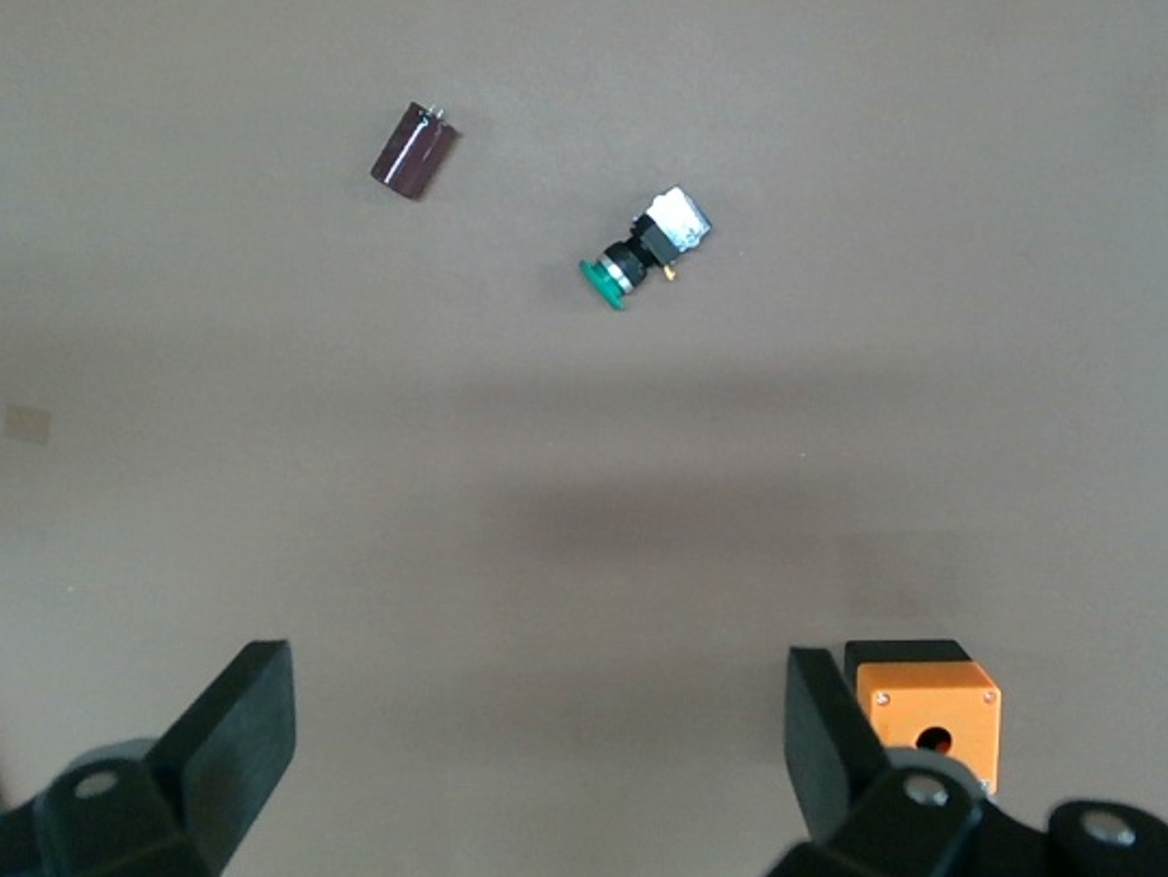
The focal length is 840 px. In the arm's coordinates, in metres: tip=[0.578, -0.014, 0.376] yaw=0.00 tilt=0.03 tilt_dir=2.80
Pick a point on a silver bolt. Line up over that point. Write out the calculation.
Silver bolt: pixel (1101, 823)
Spot straight below the gripper: (597, 390)
Offset right in the image ≈ 0.070 m
Offset up in the image ≈ 0.013 m, ignoring height (the point only appears below the landing spot because of the viewpoint)
Image right, in the arm's axes = (cos(yaw), sin(yaw)) = (cos(0.00), sin(0.00)) = (1.000, 0.000)
Image up, in the arm's axes = (-sin(yaw), cos(yaw)) = (0.000, 1.000)
Move = offset right × image right + offset up × image up = 0.070 × (1.000, 0.000) + 0.013 × (0.000, 1.000) = (0.070, 0.013) m
Target = tip + move = (0.578, -0.014) + (0.070, 0.013) = (0.648, -0.001) m
Distance to move = √(0.070² + 0.013²) = 0.071 m
Lined up before the move (within 0.02 m)? 0.071 ≥ 0.02, so no
